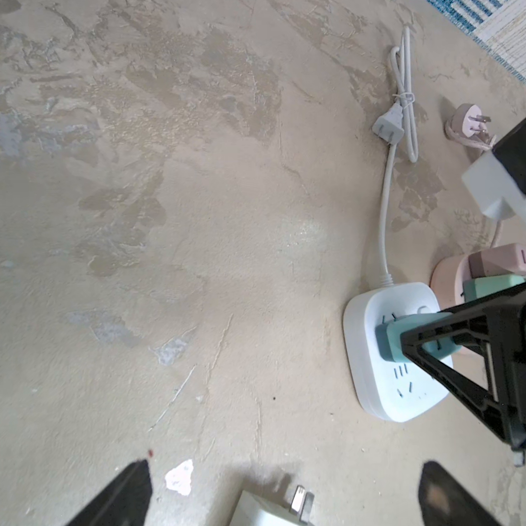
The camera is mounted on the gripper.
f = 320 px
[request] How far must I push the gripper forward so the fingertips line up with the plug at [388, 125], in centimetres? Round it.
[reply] 30cm
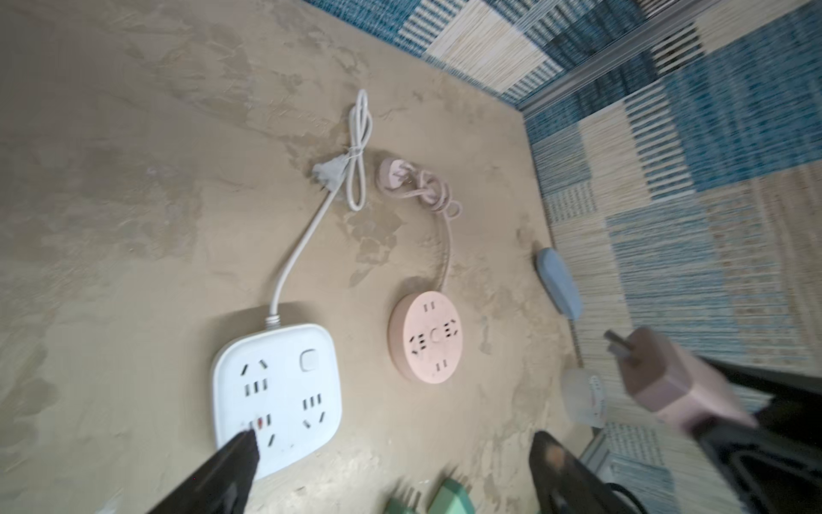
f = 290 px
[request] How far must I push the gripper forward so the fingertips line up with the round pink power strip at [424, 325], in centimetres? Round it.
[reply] 20cm
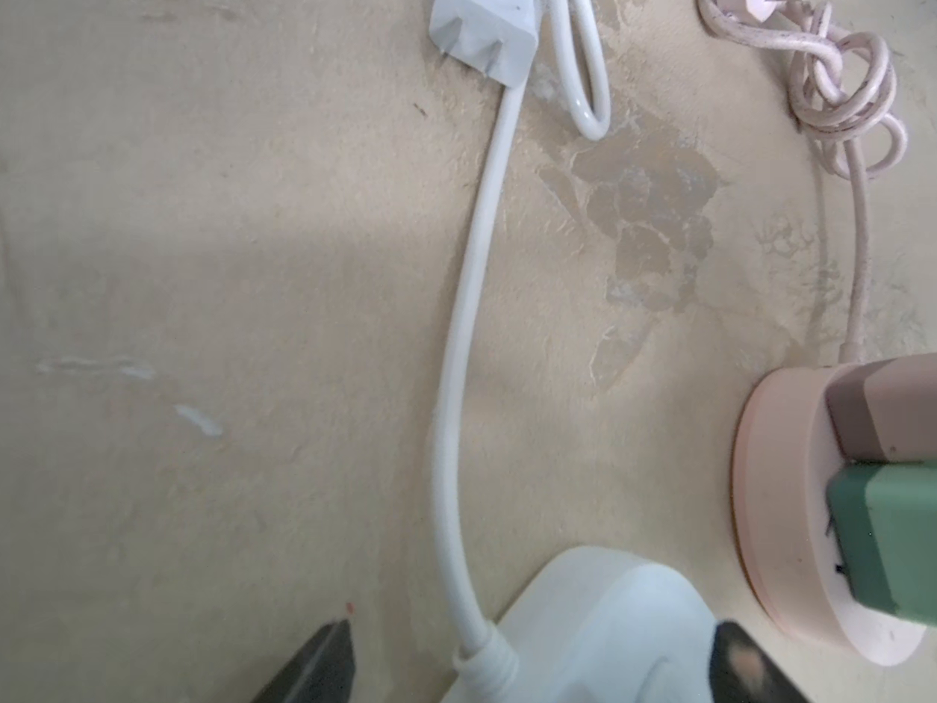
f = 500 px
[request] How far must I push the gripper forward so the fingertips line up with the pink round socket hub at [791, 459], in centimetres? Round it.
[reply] 7cm
